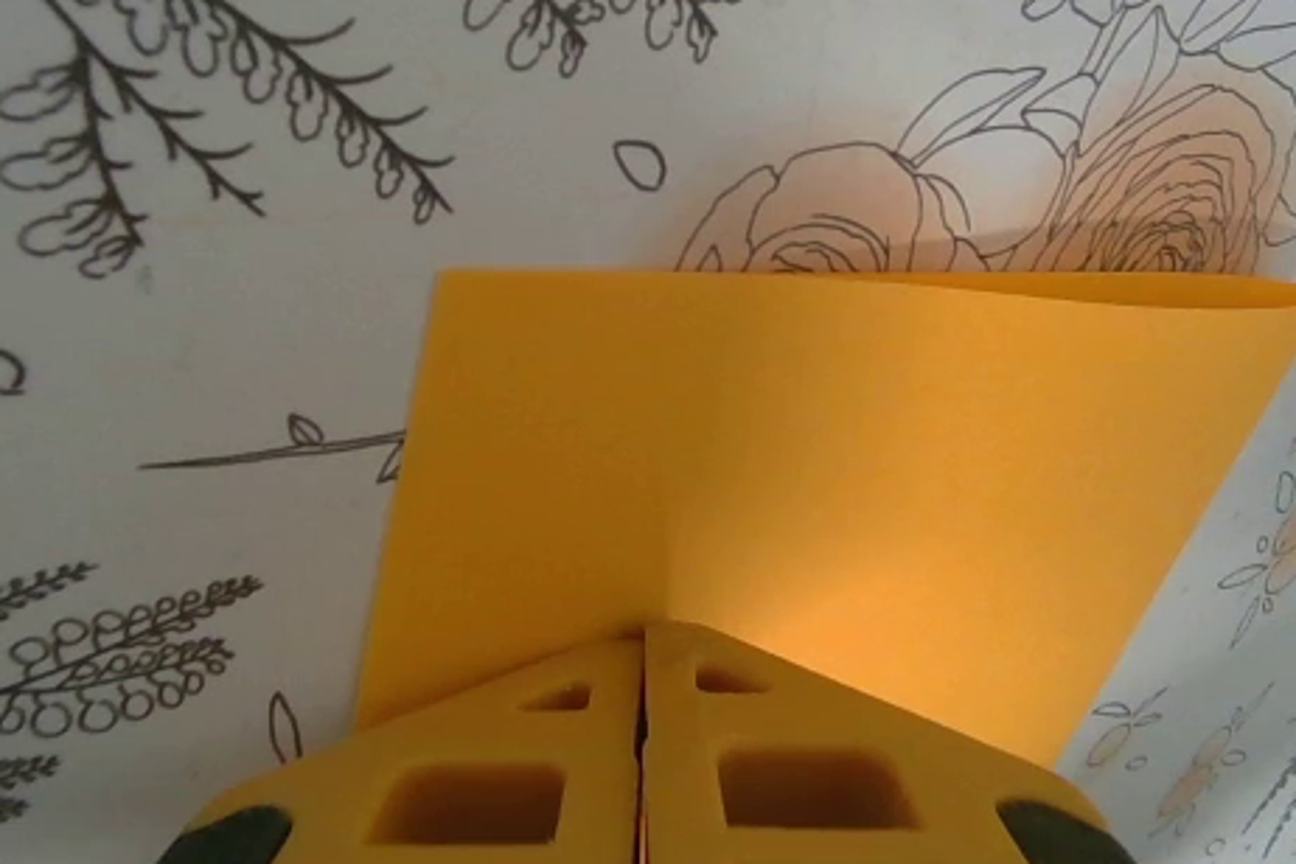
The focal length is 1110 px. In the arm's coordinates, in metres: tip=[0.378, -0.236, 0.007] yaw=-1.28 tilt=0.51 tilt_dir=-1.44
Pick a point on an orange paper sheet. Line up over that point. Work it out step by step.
Orange paper sheet: pixel (929, 489)
Spot straight below the gripper: (635, 679)
Error right in the image: about 0.030 m
Error up in the image: about 0.009 m
Image right, in the arm's axes = (cos(yaw), sin(yaw)) = (cos(-1.28), sin(-1.28)) = (0.287, -0.958)
Image up, in the arm's axes = (-sin(yaw), cos(yaw)) = (0.958, 0.287)
Move = error right * image right + error up * image up = 0.030 * (0.287, -0.958) + 0.009 * (0.958, 0.287) = (0.017, -0.026) m
New position = tip + move = (0.378, -0.236) + (0.017, -0.026) = (0.395, -0.262) m
Length of the move = sqrt(0.017^2 + (-0.026)^2) = 0.031 m
Already lined up (within 0.02 m)? 0.031 >= 0.02, so no
